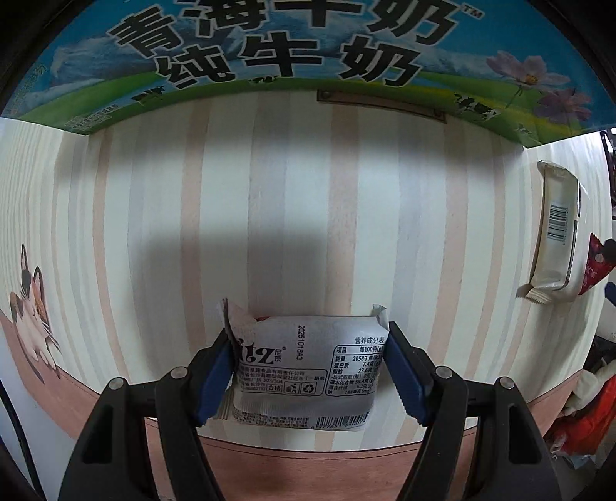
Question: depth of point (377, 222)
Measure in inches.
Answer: The depth is 4.5 in.

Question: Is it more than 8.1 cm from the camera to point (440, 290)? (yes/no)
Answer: Yes.

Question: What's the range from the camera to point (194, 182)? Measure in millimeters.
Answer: Its depth is about 109 mm.

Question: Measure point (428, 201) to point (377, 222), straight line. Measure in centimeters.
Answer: Around 3.3 cm, point to point.

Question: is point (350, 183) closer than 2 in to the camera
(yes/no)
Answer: No.

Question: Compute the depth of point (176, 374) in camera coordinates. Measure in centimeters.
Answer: 6.6 cm from the camera.

